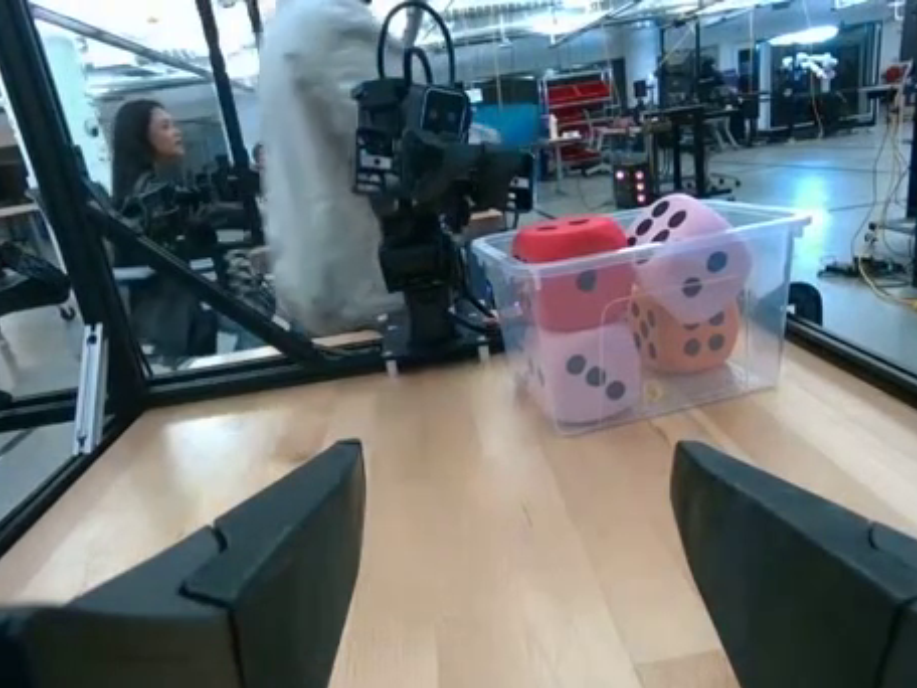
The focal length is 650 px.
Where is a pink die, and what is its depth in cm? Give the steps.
Position in the image: (582, 363)
Edge pixels: (580, 331), (587, 421)
Size in the image = √((587 − 580)² + (421 − 331)²) = 90 px
Physical size ≈ 7.8 cm
Distance from the camera = focal length × physical size ÷ size in the image = 650 × 7.8 ÷ 90 = 56.3 cm
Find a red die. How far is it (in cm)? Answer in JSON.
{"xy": [578, 300], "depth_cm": 50.1}
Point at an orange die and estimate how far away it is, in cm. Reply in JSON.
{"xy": [684, 349], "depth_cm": 53.8}
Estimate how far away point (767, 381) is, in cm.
56.3
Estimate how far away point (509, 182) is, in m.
0.55
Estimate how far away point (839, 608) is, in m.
0.07
